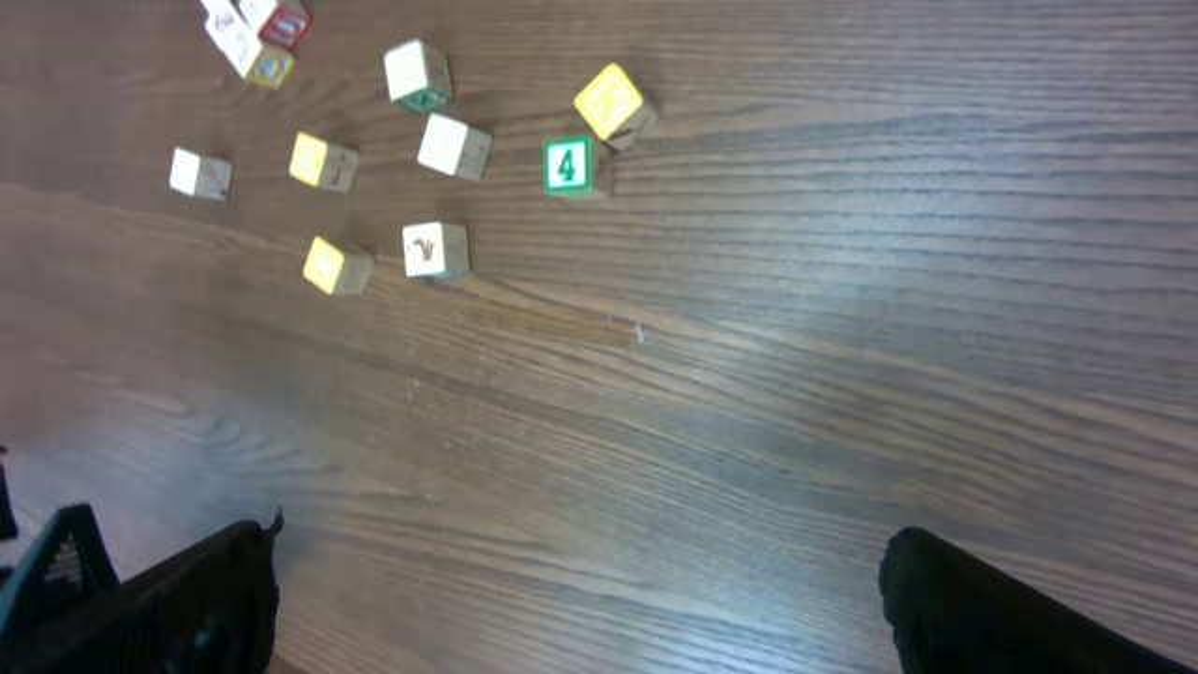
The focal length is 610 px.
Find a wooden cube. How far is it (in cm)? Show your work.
Location: (455, 148)
Endpoints: (424, 138), (488, 159)
Apparent span = sqrt((488 - 424)^2 + (159 - 138)^2) = 67 px
Physical span: about 4.1 cm
Depth = focal length * physical span / apparent span = 610 * 4.1 / 67 = 37.3 cm
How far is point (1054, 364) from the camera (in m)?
0.276
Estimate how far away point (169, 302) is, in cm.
53.6
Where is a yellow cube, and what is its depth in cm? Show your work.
Location: (339, 264)
Endpoints: (329, 292), (344, 248)
Apparent span = sqrt((344 - 329)^2 + (292 - 248)^2) = 46 px
Physical span: about 3.3 cm
Depth = focal length * physical span / apparent span = 610 * 3.3 / 46 = 43.8 cm
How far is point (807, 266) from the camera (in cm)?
31.8
